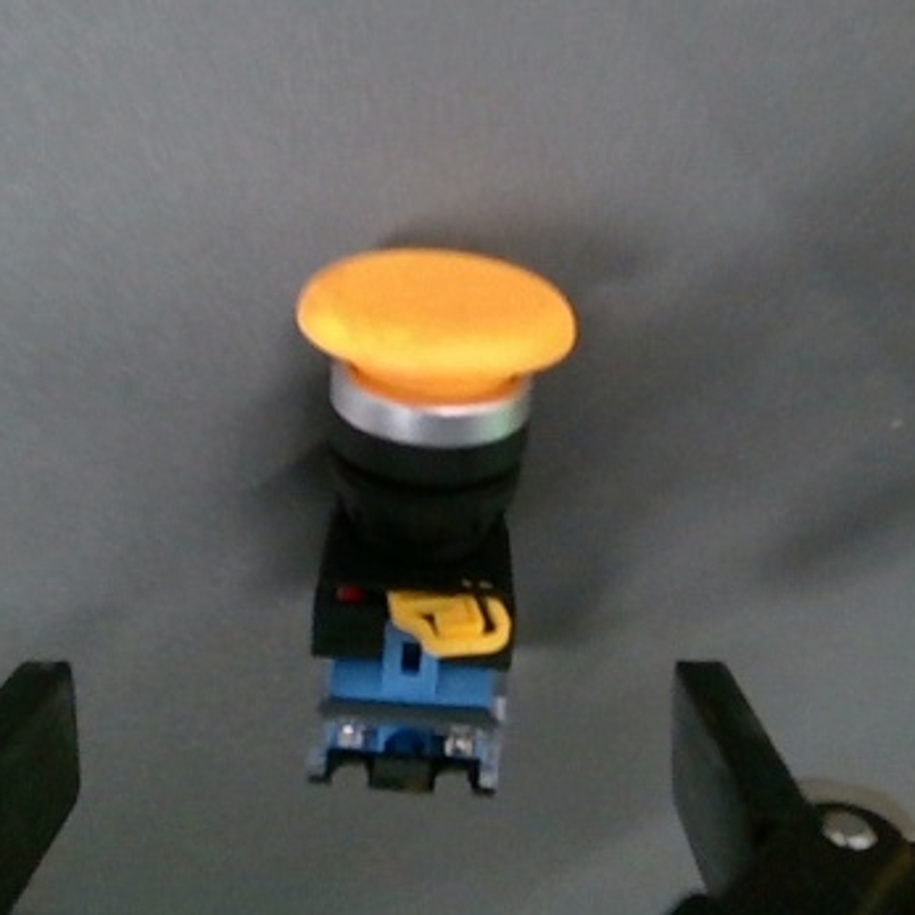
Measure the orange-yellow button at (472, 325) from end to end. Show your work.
Physical size ≈ 3.8 cm
Endpoints: (299, 325), (573, 325)
Size in the image = 573 - 299 = 274 px
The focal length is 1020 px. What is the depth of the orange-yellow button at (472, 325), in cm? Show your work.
Depth = focal length × physical size / size in the image = 1020 × 3.8 / 274 = 14.1 cm
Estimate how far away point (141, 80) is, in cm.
15.0
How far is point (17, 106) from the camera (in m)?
0.151
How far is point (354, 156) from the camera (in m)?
0.154
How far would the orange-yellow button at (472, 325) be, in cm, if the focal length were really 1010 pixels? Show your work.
Depth = focal length × physical size / size in the image = 1010 × 3.8 / 274 = 14.0 cm
